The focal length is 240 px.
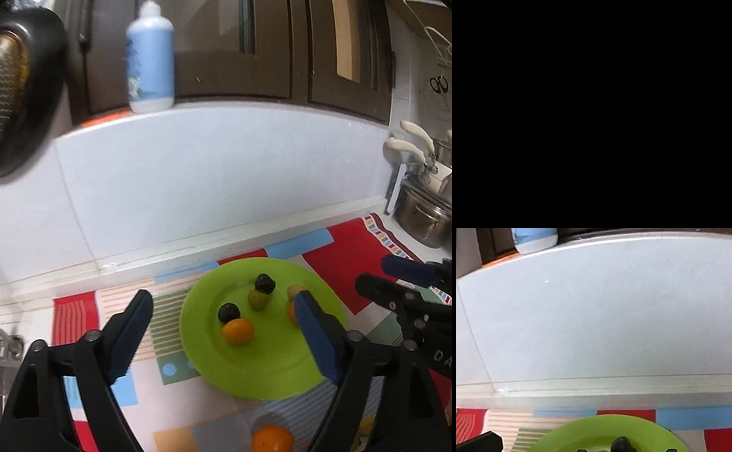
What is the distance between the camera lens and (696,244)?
0.776 ft

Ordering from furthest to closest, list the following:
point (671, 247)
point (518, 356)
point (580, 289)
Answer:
point (518, 356), point (580, 289), point (671, 247)

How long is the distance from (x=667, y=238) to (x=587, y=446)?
273 mm

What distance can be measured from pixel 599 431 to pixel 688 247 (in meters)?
0.255

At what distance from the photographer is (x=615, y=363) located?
0.323m

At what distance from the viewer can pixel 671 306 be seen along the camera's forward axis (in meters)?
0.274

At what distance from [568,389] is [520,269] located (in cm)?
18.8

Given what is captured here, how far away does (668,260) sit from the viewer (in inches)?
9.94

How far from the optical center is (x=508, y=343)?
0.343 metres

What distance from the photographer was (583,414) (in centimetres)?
33.9

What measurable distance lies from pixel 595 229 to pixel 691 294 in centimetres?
16.2

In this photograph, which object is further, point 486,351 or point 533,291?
point 486,351

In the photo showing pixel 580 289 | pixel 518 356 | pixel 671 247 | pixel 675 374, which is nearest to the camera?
pixel 671 247

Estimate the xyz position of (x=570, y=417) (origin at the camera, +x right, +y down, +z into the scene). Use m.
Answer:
(-0.037, 0.114, 0.340)

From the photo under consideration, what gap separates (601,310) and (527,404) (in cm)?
19.4

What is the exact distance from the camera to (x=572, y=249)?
26.9cm

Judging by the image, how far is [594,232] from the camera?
31.8 cm

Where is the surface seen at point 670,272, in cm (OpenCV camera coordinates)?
(8.4, -8.1, 25.7)

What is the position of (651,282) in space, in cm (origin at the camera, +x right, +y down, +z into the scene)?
(6.4, -6.9, 26.7)

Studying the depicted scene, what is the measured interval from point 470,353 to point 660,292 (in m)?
0.311

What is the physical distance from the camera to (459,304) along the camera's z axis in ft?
1.082

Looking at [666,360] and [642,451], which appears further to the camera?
[666,360]

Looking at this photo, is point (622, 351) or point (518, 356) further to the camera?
point (518, 356)
